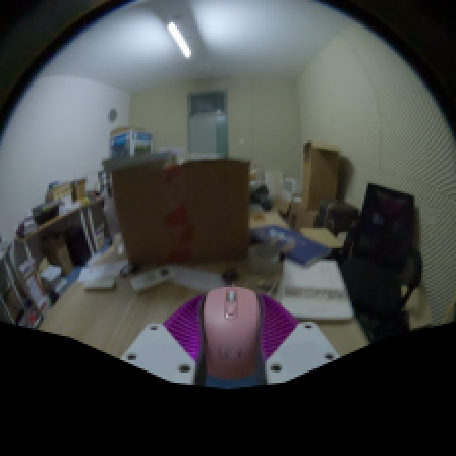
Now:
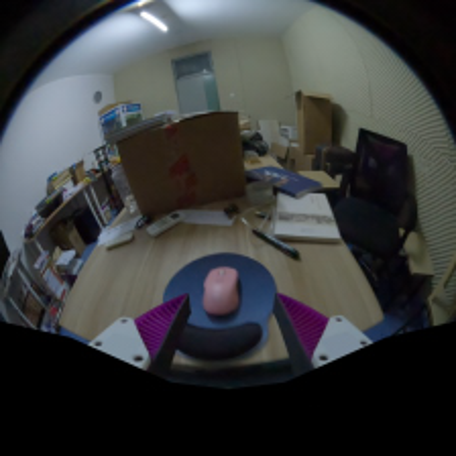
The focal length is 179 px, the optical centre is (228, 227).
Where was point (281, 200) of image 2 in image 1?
[288, 269]
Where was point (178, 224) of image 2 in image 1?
[166, 284]
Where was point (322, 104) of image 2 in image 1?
[330, 157]
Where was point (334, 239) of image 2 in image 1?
[347, 318]
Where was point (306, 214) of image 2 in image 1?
[316, 288]
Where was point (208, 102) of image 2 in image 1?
[217, 147]
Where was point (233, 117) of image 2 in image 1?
[243, 167]
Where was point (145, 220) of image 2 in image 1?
[131, 269]
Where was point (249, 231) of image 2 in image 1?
hidden
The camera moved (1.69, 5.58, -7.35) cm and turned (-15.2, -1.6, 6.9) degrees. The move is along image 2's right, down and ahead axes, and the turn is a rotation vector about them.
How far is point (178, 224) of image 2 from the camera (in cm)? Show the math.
In image 1: (166, 284)
Lens distortion: too large to triangulate
Estimated depth ≈ 56.4 cm
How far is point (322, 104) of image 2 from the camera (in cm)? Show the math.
In image 1: (330, 157)
Lens distortion: too large to triangulate
Estimated depth ≈ 144.7 cm
